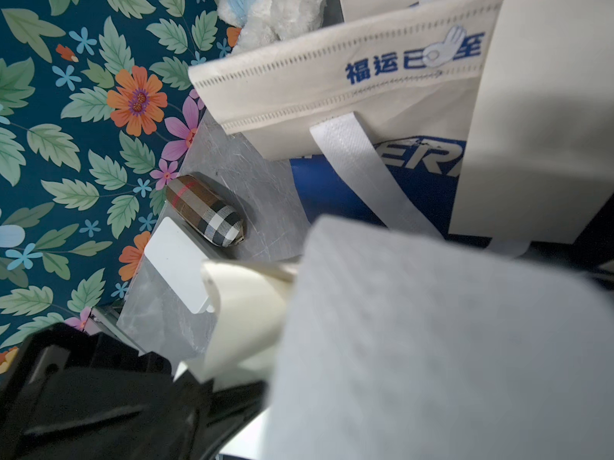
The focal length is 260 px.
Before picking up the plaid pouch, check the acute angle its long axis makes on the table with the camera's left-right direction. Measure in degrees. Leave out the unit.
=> 36
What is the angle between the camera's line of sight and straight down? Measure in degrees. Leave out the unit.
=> 23
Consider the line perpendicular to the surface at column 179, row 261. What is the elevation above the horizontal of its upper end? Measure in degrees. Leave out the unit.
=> 88
